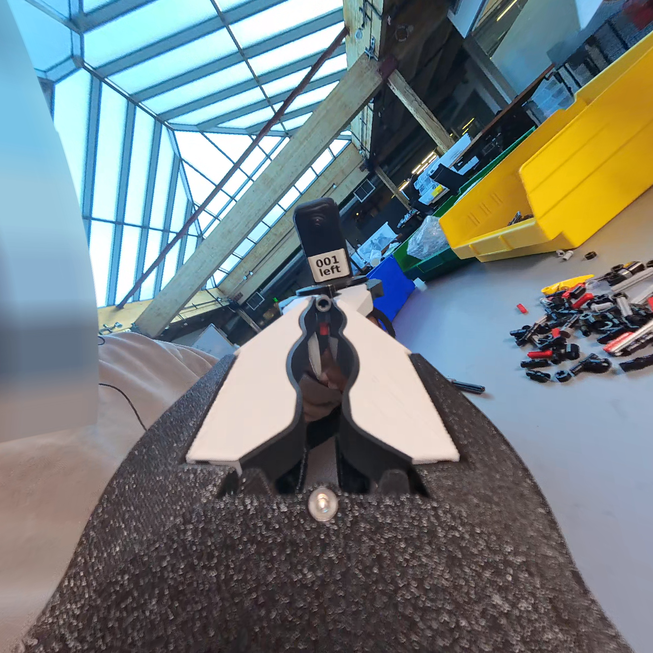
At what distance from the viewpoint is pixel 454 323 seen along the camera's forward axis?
1.155ft

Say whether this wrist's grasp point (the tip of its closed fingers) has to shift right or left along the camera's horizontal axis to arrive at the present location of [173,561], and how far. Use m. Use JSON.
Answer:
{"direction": "left", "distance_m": 0.025}

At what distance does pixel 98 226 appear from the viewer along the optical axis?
15.978ft

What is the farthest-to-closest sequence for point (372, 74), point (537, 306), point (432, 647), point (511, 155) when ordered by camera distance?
1. point (372, 74)
2. point (511, 155)
3. point (537, 306)
4. point (432, 647)

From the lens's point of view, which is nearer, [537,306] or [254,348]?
[254,348]

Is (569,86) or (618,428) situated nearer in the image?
(618,428)

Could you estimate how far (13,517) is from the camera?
0.588ft

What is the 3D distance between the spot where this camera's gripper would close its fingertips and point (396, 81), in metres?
6.387

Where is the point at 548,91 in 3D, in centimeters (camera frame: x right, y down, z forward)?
(351.7, -372.7, 434.2)

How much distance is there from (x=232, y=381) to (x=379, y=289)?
0.541 feet

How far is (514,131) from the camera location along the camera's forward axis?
131.37 inches

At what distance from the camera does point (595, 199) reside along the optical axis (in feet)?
0.871

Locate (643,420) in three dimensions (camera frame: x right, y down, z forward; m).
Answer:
(0.144, 0.043, 0.124)

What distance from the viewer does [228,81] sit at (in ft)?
15.747

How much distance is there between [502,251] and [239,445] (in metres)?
0.393

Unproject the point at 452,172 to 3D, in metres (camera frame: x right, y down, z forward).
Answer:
(1.415, -1.729, 3.078)

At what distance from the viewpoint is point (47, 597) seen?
0.161 meters

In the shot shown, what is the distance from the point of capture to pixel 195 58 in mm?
4242

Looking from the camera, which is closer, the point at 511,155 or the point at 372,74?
the point at 511,155

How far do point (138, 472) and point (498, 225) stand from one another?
1.791 ft

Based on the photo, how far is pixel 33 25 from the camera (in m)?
2.942

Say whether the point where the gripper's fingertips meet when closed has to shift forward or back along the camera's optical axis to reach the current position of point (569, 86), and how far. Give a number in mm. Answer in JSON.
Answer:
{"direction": "forward", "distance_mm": 3951}

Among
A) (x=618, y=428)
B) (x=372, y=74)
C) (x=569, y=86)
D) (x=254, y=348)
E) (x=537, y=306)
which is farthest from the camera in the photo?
(x=372, y=74)

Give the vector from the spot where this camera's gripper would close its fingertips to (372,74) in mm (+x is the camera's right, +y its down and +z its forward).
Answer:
(807, -4394, 4643)

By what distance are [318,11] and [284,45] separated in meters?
0.695

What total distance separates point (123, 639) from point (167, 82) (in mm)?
6379

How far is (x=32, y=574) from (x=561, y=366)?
35.6 cm
